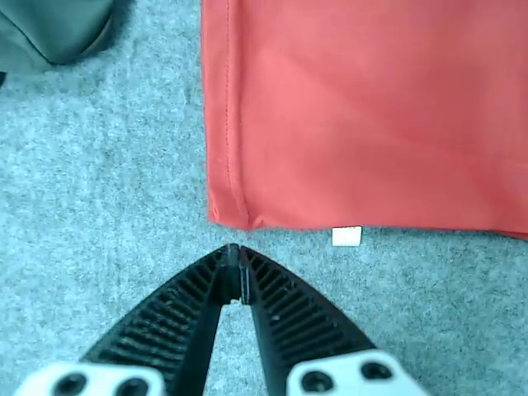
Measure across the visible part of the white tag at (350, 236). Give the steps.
Real span ≈ 1.6 cm
Endpoints: (332, 236), (361, 236)
Apparent span = 361 − 332 = 29 px
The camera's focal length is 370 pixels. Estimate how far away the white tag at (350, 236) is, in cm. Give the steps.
Depth = focal length × real span / apparent span = 370 × 1.6 / 29 = 20.4 cm
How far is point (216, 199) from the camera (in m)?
0.196
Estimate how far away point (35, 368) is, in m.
0.218
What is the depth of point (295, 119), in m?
0.191
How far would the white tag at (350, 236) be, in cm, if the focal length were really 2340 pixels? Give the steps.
Depth = focal length × real span / apparent span = 2340 × 1.6 / 29 = 129.1 cm
